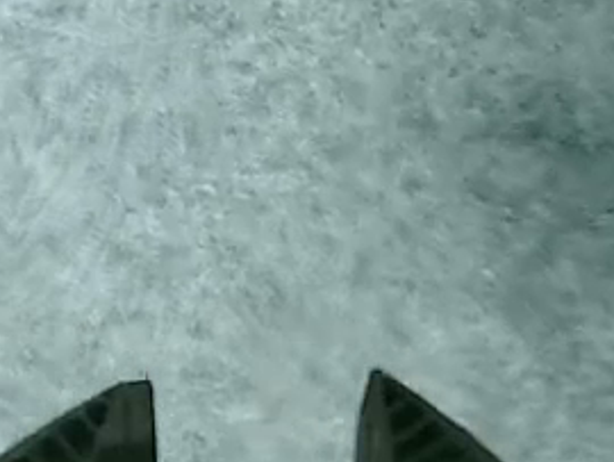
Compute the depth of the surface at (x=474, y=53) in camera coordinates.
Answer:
Around 19.0 centimeters.
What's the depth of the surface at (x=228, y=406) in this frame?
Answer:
Around 20.9 centimeters.
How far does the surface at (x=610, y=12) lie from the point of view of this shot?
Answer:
Around 18.6 centimeters.
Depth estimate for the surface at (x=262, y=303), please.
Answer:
Around 20.5 centimeters.
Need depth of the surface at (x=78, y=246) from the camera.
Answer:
Around 20.9 centimeters.
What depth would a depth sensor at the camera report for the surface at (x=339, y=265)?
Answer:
Around 20.1 centimeters.
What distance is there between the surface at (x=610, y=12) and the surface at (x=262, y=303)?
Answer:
Around 8.3 centimeters.
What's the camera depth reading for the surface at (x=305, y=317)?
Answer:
Around 20.4 centimeters.
